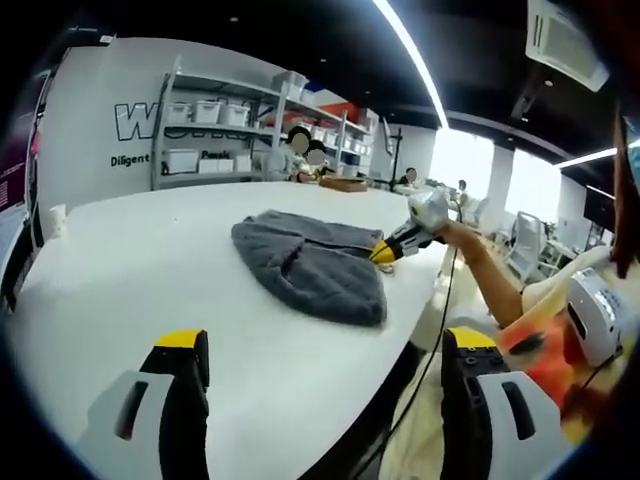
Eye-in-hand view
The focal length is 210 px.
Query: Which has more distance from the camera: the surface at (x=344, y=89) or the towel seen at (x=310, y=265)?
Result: The surface at (x=344, y=89).
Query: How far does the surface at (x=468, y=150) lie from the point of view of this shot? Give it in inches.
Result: Around 171.2 inches.
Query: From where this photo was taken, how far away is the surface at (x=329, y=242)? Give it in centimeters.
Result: Around 47.2 centimeters.
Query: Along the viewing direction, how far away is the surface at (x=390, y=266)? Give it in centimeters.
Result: Around 41.5 centimeters.
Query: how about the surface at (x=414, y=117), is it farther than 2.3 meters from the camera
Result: Yep.
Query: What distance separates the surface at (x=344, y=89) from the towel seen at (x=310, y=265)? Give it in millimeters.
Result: Around 4648 millimeters.
